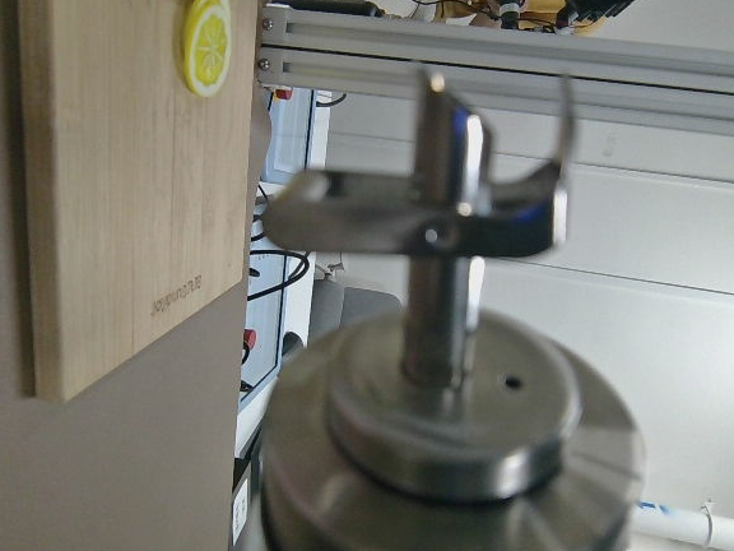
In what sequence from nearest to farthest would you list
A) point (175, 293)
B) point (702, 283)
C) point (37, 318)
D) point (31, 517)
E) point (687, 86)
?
1. point (37, 318)
2. point (31, 517)
3. point (175, 293)
4. point (687, 86)
5. point (702, 283)

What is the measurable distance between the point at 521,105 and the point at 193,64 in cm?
26.7

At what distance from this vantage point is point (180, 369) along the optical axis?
46.6cm

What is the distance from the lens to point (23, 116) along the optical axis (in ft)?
0.851

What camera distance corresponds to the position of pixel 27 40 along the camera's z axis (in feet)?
0.816

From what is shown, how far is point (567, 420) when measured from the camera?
0.531ft

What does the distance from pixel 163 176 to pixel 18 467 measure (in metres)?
0.177

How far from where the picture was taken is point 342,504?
0.160 m

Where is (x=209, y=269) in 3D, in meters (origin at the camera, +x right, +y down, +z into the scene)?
(-0.121, -0.004, 0.449)

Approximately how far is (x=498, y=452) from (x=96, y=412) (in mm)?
289

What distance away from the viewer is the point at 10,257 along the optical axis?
0.267 meters

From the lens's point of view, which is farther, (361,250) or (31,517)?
(31,517)

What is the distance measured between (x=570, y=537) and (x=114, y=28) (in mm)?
292

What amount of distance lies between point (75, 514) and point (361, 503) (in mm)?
274

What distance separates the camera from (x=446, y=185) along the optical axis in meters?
0.150

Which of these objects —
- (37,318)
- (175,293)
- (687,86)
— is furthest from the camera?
(687,86)

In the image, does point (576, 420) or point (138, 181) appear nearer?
point (576, 420)

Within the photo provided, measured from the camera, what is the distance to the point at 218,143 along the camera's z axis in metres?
0.428

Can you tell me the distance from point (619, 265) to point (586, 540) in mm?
2418

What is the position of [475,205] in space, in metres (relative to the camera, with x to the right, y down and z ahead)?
(0.028, -0.018, 0.151)

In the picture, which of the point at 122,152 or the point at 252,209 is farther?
the point at 252,209

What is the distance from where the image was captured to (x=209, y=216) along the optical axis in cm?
43.3

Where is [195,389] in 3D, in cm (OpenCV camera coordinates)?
(-14.6, 9.7, 50.1)
